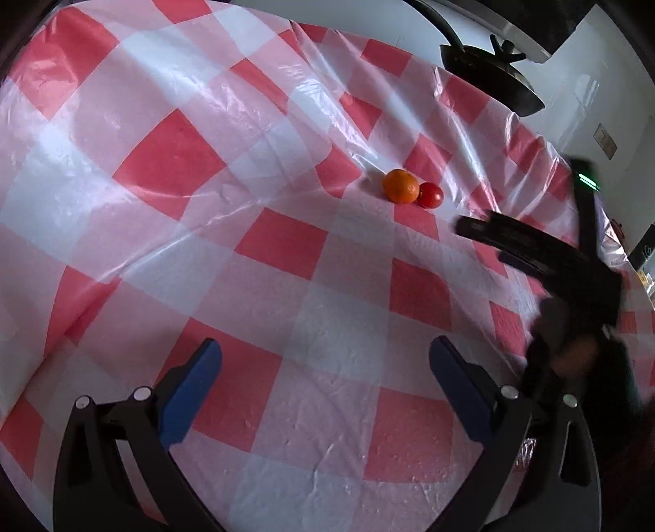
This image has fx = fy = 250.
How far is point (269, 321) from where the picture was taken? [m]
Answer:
0.137 m
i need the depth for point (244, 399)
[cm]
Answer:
10.5 cm
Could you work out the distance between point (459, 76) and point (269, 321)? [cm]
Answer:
62.5 cm
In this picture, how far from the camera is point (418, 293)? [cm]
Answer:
18.7 cm
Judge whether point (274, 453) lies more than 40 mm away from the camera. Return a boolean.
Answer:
True
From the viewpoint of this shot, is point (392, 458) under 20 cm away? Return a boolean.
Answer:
True
